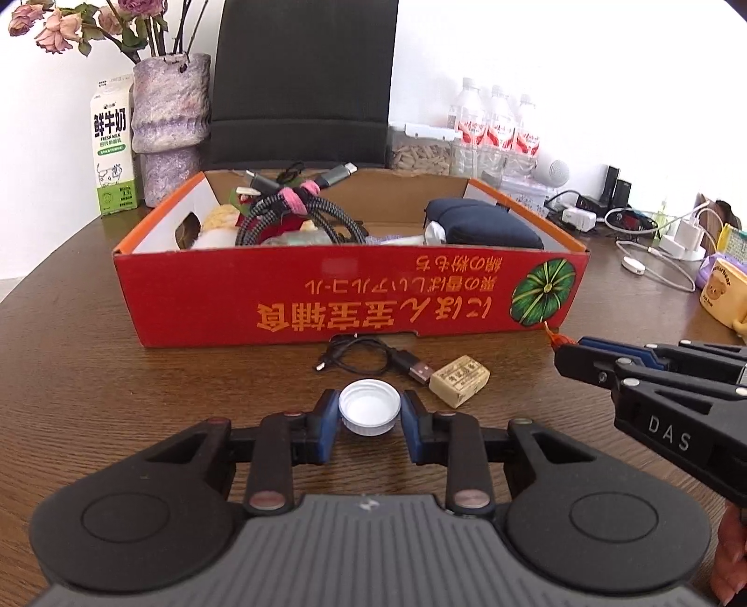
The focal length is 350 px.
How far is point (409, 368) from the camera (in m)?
0.202
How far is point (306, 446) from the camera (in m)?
0.097
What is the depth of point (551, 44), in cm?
46.8
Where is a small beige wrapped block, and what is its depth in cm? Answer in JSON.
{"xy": [460, 386], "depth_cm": 18.6}
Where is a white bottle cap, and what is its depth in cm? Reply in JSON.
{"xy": [370, 411], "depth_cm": 14.7}
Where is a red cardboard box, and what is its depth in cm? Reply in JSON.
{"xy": [327, 299], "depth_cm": 20.4}
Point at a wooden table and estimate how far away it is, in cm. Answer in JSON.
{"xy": [140, 383], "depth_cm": 17.7}
